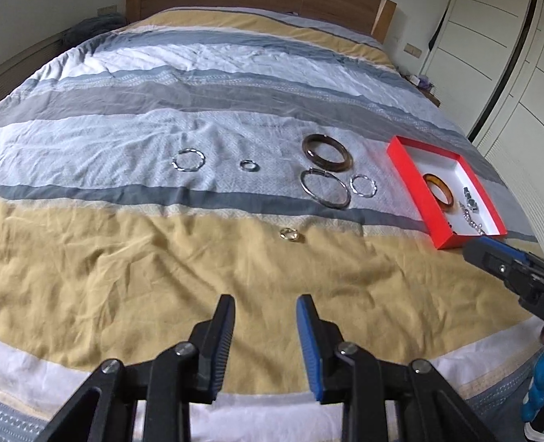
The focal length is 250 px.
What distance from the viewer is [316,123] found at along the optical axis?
39.9 cm

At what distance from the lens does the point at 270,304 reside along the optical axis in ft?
0.65

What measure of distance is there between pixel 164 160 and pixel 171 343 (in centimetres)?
21.4

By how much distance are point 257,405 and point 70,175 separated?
0.32m

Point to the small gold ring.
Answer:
(291, 233)

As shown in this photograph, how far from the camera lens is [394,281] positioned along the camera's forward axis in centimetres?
23.9

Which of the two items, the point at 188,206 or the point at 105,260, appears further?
the point at 188,206

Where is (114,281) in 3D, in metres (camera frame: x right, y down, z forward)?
(-0.133, 0.050, 0.178)

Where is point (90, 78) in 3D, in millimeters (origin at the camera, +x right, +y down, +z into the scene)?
(-465, -382, 444)

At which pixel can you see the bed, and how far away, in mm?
[106,271], 181 mm

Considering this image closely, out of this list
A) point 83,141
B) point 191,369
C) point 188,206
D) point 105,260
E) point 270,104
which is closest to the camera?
point 191,369

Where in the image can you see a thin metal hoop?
[325, 188]

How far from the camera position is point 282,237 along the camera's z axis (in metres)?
0.24

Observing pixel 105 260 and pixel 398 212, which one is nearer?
pixel 105 260

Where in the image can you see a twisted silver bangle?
(189,160)

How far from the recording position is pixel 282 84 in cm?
52.5

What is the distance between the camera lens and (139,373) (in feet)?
0.21

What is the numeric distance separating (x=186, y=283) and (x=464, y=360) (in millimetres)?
303

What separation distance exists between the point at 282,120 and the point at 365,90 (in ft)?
1.53

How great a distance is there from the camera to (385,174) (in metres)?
0.36

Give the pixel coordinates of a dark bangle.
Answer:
[327,152]

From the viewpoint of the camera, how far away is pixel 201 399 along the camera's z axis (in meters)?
0.06
